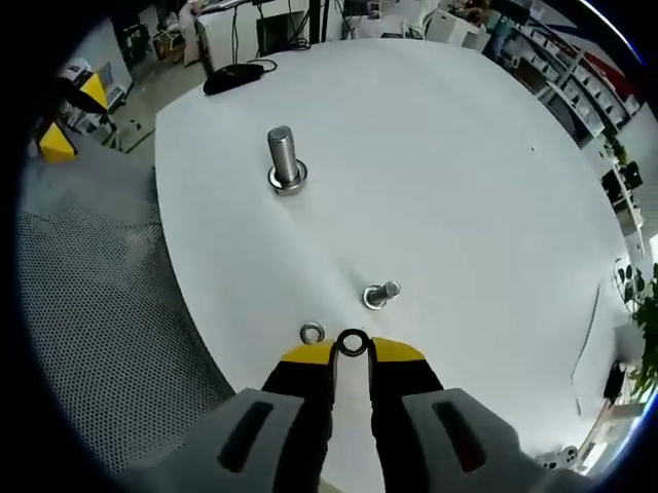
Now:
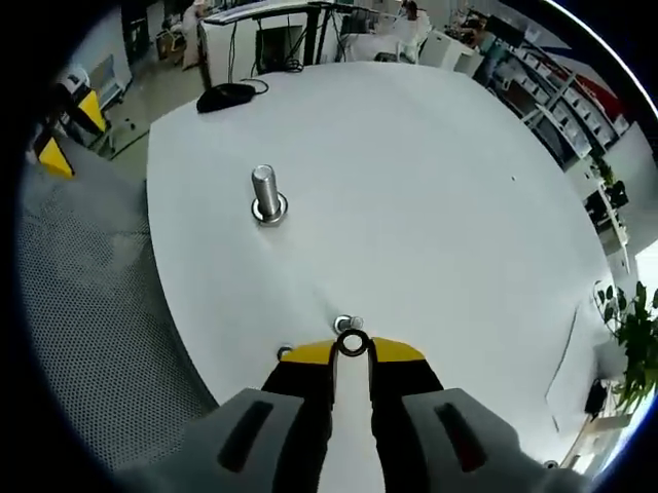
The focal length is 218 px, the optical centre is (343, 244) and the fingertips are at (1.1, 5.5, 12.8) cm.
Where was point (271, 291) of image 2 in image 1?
[292, 263]
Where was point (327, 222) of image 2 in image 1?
[349, 189]
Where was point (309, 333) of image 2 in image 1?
[334, 308]
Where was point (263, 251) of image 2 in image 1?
[282, 220]
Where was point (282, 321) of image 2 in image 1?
[303, 297]
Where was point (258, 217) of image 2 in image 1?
[275, 185]
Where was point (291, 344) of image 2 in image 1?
[315, 322]
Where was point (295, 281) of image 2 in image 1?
[317, 252]
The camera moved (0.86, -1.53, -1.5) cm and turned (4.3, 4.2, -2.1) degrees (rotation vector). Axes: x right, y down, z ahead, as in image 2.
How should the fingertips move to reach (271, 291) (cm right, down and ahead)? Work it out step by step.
In image 1: (292, 263)
Lens distortion: too large to triangulate
Estimated depth ≈ 18.7 cm
Right of the camera ≈ -6.5 cm
Down from the camera ≈ 4.2 cm
Offset = (right, down, depth) - fingertips = (-6.5, 4.2, 18.7) - (1.1, 5.5, 12.8) = (-7.6, -1.3, 5.9) cm
Is that point where the fingertips would close? no
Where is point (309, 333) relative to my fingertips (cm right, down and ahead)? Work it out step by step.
In image 1: (334, 308)
Lens distortion: small
With the camera's turn undone = (334, 308) rotated by (-4.3, -4.2, 2.1) degrees = (315, 326)
Shift in y = 326 - 333 = -7 px, too small to triangulate
Estimated depth ≈ 17.8 cm
Right of the camera ≈ -3.0 cm
Down from the camera ≈ 7.8 cm
Offset = (right, down, depth) - fingertips = (-3.0, 7.8, 17.8) - (1.1, 5.5, 12.8) = (-4.1, 2.3, 5.0) cm
Is that point where the fingertips would close? no
